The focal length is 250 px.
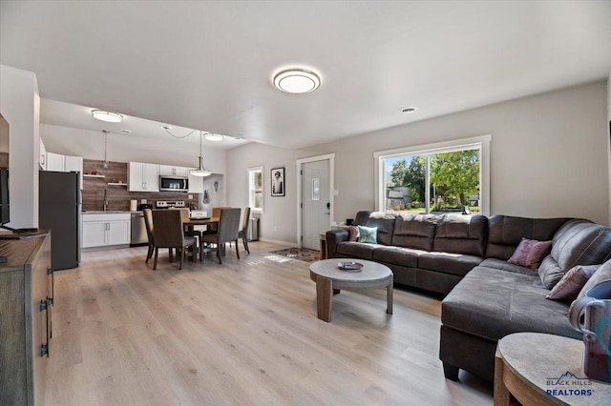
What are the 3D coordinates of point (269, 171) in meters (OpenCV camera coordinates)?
(-0.95, -0.84, 6.71)

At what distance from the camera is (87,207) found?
19.2 ft

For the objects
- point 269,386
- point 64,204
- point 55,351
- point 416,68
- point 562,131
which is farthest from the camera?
point 64,204

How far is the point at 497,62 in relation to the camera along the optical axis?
2285mm

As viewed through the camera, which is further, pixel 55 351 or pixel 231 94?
pixel 231 94

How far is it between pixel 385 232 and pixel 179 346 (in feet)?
9.78

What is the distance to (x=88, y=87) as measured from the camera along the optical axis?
107 inches

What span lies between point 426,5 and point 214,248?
5.09 meters

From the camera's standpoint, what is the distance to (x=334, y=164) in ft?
17.1

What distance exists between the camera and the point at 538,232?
2.72 meters

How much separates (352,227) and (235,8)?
3.19 m

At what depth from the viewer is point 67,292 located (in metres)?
3.04

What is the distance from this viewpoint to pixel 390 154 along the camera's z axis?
14.2 feet

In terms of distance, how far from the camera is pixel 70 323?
228 cm

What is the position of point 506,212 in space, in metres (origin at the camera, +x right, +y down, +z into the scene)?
(2.58, 0.12, 3.26)

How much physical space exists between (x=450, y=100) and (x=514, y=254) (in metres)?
1.94

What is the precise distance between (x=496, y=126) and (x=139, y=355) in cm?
450

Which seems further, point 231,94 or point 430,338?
point 231,94

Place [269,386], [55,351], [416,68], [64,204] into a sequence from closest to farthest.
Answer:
[269,386], [55,351], [416,68], [64,204]

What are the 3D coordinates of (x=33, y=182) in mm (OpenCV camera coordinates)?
(-2731, -206, 2553)

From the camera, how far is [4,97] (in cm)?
238

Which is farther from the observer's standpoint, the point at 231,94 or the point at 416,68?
the point at 231,94

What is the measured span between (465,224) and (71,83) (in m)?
4.75
